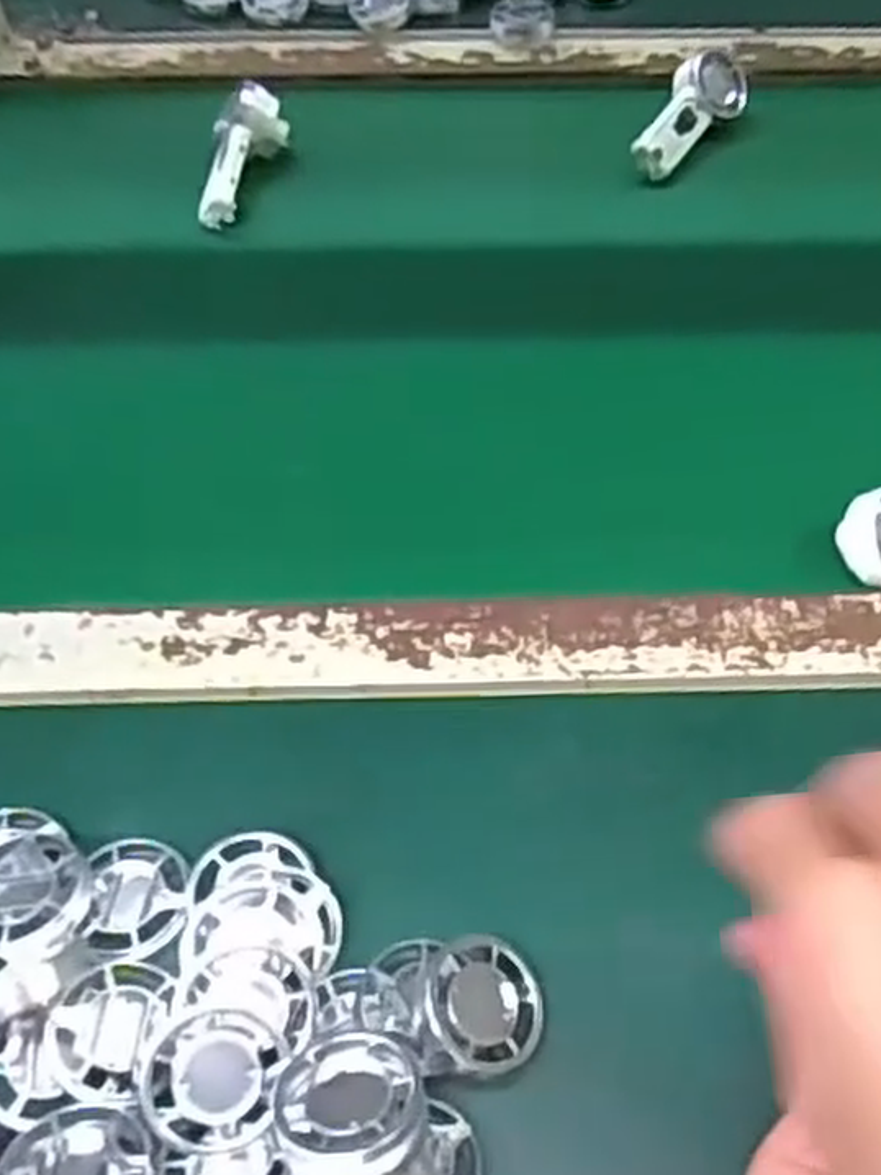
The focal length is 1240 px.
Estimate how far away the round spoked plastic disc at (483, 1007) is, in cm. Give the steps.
Opposite edges: (483, 935), (483, 1079)
Actual size ≈ 4.3 cm
Apparent size = 1079 − 935 = 144 px
Depth = focal length × actual size / apparent size = 1240 × 4.3 / 144 = 37.0 cm
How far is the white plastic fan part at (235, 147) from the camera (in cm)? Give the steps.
Opposite edges: (280, 102), (197, 219)
Actual size ≈ 7.7 cm
Apparent size = √((280 − 197)² + (219 − 102)²) = 143 px
Depth = focal length × actual size / apparent size = 1240 × 7.7 / 143 = 66.8 cm
